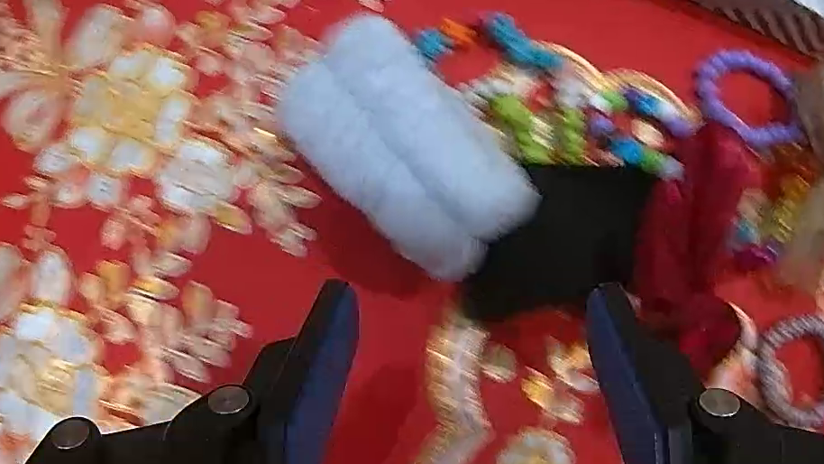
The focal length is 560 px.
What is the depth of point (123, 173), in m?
0.171
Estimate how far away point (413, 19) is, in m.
0.223
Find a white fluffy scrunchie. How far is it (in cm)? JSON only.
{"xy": [399, 154], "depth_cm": 15.9}
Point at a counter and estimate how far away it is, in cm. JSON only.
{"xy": [54, 151], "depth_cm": 16.4}
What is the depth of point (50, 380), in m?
0.139
